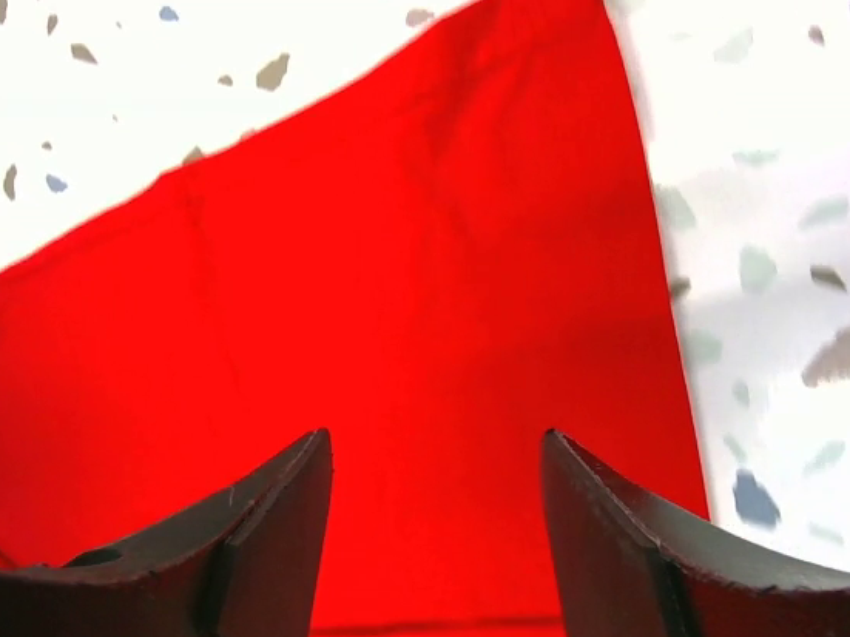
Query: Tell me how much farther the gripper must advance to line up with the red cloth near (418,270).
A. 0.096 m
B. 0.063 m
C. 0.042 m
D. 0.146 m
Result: A.
